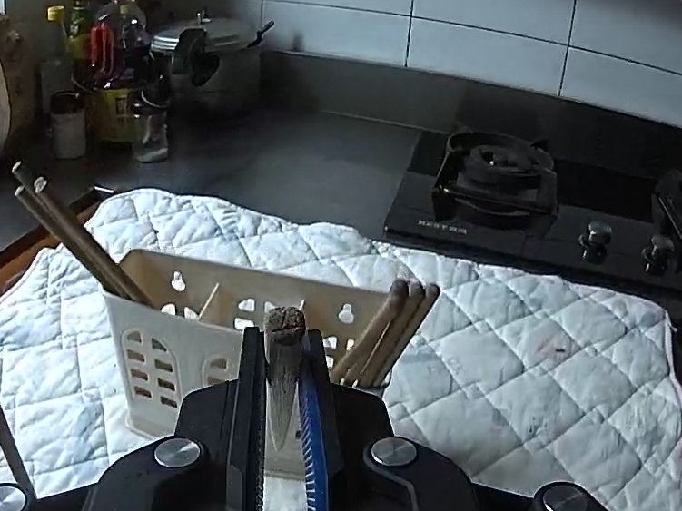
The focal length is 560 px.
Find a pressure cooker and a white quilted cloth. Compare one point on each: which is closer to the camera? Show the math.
Pressure cooker: at (212, 56), depth: about 99.1 cm
White quilted cloth: at (540, 380), depth: about 46.4 cm
Depths: 46.4 < 99.1
Closer: white quilted cloth
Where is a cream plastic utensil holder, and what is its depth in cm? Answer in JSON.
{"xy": [177, 348], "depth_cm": 34.3}
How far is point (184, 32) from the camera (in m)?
0.992
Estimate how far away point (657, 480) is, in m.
0.344
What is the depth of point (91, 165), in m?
0.897
